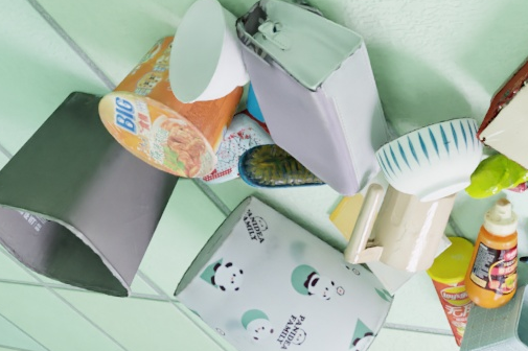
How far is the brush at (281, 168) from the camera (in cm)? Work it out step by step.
Edges: (243, 181), (319, 178)
True size parallel to the image plane: about 9.3 cm
Apparent size = sqrt((319 - 243)^2 + (181 - 178)^2) = 76 px
Focal length: about 960 px
Depth = focal length * true size / apparent size = 960 * 9.3 / 76 = 117.5 cm
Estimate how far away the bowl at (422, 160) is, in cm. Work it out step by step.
Edges: (384, 177), (483, 146)
True size parallel to the image plane: about 11.3 cm
Apparent size = sqrt((483 - 384)^2 + (177 - 146)^2) = 104 px
Depth = focal length * true size / apparent size = 960 * 11.3 / 104 = 104.3 cm
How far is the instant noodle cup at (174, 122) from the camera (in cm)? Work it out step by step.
Edges: (104, 95), (212, 170)
True size parallel to the image plane: about 15.7 cm
Apparent size = sqrt((212 - 104)^2 + (170 - 95)^2) = 131 px
Depth = focal length * true size / apparent size = 960 * 15.7 / 131 = 115.1 cm
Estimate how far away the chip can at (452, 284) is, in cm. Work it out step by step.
Edges: (462, 237), (458, 345)
True size parallel to the image plane: about 15.1 cm
Apparent size = sqrt((462 - 458)^2 + (345 - 237)^2) = 108 px
Depth = focal length * true size / apparent size = 960 * 15.1 / 108 = 134.2 cm
